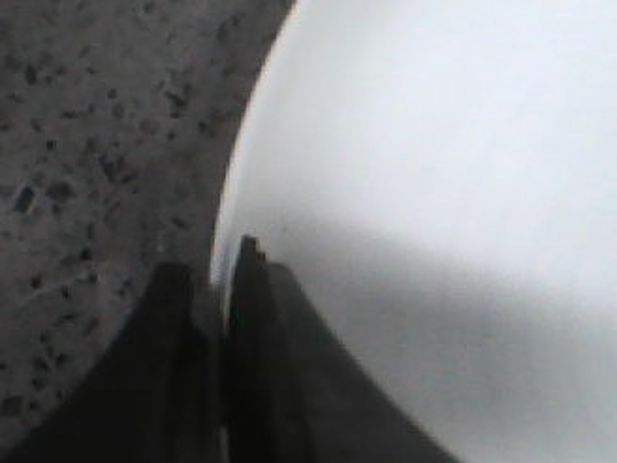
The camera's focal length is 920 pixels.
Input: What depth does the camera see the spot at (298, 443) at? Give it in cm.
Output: 8.1 cm
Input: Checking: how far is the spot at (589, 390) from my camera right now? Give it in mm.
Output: 164 mm
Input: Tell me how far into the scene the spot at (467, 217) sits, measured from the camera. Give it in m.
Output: 0.156 m
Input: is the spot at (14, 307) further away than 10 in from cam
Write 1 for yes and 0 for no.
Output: 0
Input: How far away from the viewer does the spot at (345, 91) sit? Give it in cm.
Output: 14.6 cm
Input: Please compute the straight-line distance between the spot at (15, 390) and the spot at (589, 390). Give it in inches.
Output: 3.7 in
